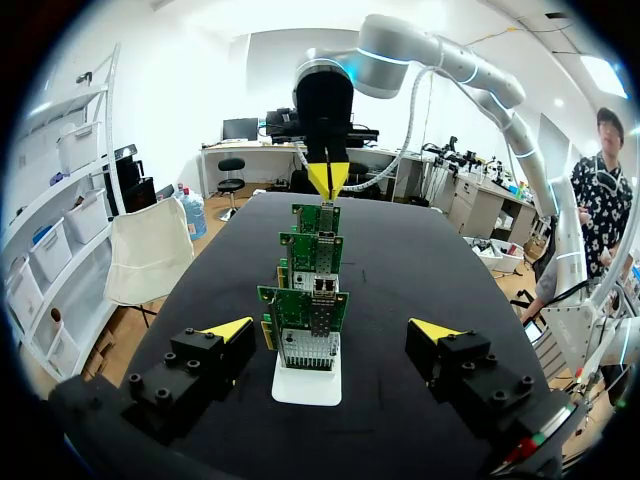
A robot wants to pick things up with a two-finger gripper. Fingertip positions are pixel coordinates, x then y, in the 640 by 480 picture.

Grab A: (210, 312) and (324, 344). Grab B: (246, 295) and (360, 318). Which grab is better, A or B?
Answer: B

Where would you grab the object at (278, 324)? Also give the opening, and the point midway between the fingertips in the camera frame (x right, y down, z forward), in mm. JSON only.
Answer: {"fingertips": [[250, 300], [355, 310]], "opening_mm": 78, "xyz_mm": [-20, 45, 148]}

